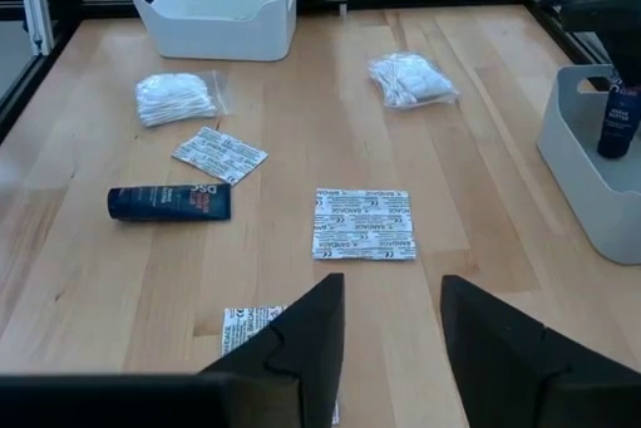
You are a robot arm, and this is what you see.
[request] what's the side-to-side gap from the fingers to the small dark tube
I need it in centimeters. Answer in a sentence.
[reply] The left-right offset of the small dark tube with respect to the end effector is 24.2 centimeters to the right.
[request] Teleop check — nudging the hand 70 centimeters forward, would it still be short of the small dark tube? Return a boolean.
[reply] False
